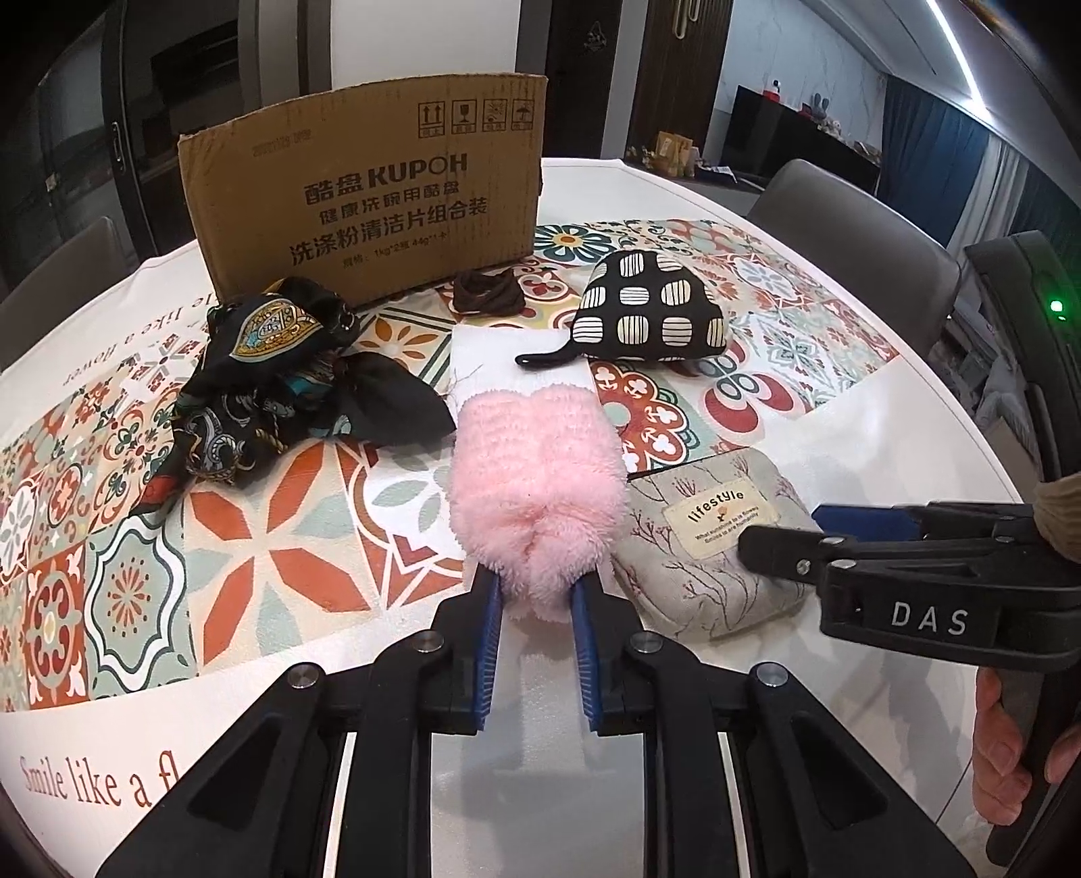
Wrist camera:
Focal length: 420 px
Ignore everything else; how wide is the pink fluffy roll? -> 5.1 cm
